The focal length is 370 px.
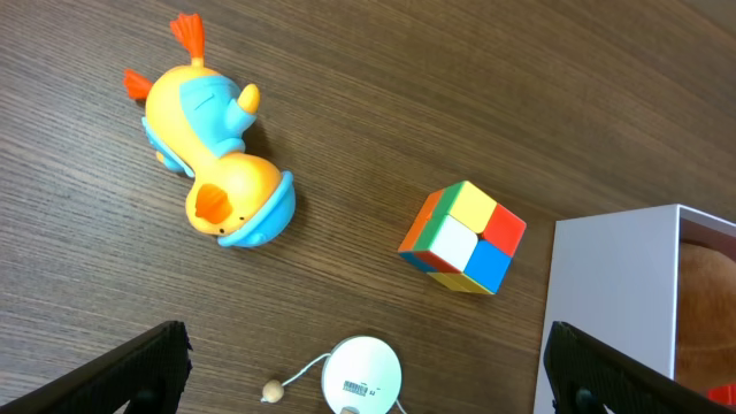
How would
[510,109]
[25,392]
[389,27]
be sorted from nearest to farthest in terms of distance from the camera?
[25,392], [389,27], [510,109]

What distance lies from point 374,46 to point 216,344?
227mm

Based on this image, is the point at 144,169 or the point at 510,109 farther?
the point at 510,109

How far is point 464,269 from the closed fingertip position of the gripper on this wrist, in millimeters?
130

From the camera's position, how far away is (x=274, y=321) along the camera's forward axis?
22.6cm

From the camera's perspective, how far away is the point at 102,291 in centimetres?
20.4

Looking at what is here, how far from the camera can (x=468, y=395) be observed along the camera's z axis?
0.25 meters

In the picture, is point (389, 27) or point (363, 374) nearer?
point (363, 374)

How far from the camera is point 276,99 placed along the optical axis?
24.9cm

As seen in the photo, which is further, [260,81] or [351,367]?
[260,81]

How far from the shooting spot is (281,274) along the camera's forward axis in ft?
0.76

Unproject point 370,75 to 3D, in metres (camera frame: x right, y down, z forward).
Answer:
(0.001, -0.097, 0.271)

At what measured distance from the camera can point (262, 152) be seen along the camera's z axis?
24.0cm

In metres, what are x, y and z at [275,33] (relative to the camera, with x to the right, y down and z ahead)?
(-0.064, -0.120, 0.256)

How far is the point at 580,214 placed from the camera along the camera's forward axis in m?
0.31

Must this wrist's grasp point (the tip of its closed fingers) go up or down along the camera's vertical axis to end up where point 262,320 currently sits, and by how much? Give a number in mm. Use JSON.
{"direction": "down", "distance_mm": 34}

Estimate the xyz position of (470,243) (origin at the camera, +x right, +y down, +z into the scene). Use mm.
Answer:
(59, 20, 216)

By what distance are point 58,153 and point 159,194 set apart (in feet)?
0.19

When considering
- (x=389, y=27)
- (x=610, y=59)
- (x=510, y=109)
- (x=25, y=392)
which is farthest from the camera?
(x=610, y=59)

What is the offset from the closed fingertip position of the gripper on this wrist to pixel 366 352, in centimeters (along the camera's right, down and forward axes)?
(-0.1, 5.5, 13.5)

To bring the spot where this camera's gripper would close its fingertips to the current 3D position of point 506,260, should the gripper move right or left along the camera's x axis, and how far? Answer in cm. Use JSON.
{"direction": "right", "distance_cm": 8.3}

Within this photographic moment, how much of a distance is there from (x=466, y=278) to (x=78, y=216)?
222 mm

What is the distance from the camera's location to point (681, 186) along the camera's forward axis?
13.62 inches

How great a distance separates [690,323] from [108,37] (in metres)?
0.40

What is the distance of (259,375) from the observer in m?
0.22

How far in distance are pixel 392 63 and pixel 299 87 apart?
0.07m

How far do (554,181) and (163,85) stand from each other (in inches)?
11.17
